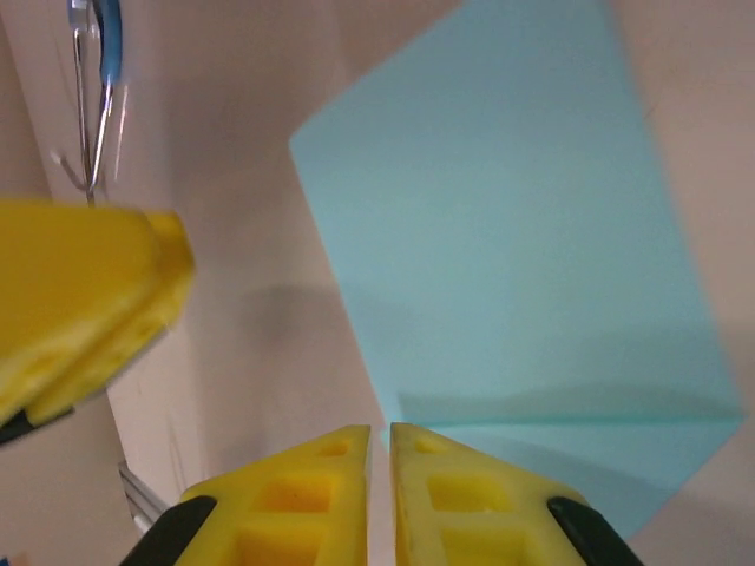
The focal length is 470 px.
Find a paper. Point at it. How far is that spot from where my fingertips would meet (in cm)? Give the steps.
Where the fingertips would meet: at (381, 448), depth ≈ 9.4 cm
Paper: at (484, 183), depth ≈ 11.7 cm
Ahead = object depth - fingertip depth = 11.7 - 9.4 = 2.3 cm
Right of the fingertips ≈ 2.6 cm
Down from the fingertips ≈ -5.9 cm
Straight-line distance = √(ahead² + right² + down²) = √(2.3² + 2.6² + (-5.9)²) = 6.8 cm
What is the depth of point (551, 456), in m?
0.12
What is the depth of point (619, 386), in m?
0.10
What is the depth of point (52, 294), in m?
0.08
